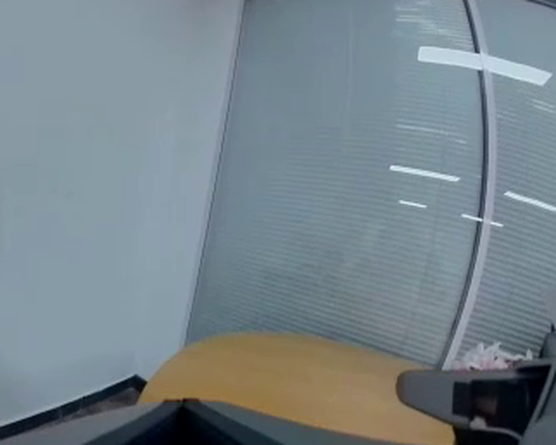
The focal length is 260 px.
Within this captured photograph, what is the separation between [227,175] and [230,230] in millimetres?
247

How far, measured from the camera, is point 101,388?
2.908ft

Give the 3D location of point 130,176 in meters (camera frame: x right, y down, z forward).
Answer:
(-0.579, -0.211, 0.952)

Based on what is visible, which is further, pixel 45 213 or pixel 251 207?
pixel 251 207

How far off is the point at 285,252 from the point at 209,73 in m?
0.929

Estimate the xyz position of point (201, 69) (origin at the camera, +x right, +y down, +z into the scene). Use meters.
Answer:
(-0.329, -0.781, 1.229)

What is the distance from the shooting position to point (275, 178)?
1.100 meters

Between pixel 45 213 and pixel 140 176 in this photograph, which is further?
pixel 140 176

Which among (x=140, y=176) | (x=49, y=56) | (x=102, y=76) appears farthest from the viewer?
(x=140, y=176)

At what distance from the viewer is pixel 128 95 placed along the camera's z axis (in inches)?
35.55

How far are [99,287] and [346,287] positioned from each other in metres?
0.969

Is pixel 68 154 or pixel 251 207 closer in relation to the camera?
pixel 68 154

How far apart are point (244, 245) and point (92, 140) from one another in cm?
72.4

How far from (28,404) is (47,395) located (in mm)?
92

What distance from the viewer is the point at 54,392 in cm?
65.3

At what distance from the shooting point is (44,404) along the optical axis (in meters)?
0.601

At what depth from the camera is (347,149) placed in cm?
104.6

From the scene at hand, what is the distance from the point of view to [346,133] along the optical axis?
1.054 m

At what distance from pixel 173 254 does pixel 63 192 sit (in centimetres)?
59.9

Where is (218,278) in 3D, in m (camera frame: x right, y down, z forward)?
(-0.252, 0.243, 1.104)

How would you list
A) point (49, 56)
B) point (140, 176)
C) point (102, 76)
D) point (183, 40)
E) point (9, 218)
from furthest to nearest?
point (183, 40) → point (140, 176) → point (102, 76) → point (49, 56) → point (9, 218)

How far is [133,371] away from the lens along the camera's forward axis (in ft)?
3.599

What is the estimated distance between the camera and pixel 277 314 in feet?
3.350
